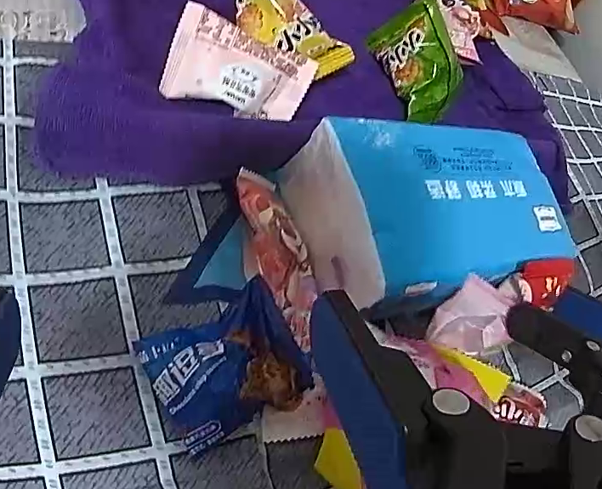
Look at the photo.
1. Camera distance of the spot at pixel (174, 13) (cm)?
29.6 centimeters.
2. need distance the spot at pixel (320, 392) to the spot at pixel (65, 373)
(in cm)
10.6 centimeters.
3. Estimate depth: the spot at pixel (362, 237). (in cm)
21.7 centimeters.
4. Is the spot at pixel (422, 395) or the spot at pixel (233, 415) the nearer one?
The spot at pixel (422, 395).
5. The spot at pixel (320, 392) and the spot at pixel (65, 373): which of them is farther from the lens?
The spot at pixel (320, 392).
6. From this vantage point, how far off is the spot at pixel (102, 355) (cm)?
19.5 centimeters.
